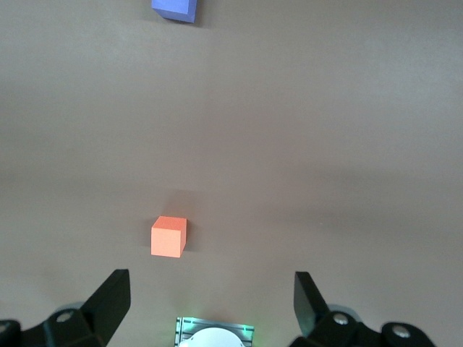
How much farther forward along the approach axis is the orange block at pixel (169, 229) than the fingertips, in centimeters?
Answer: Around 39.4 cm
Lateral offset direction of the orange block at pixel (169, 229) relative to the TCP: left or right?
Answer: Left
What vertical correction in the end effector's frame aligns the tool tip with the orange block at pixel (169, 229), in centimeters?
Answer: Down by 9.7 cm
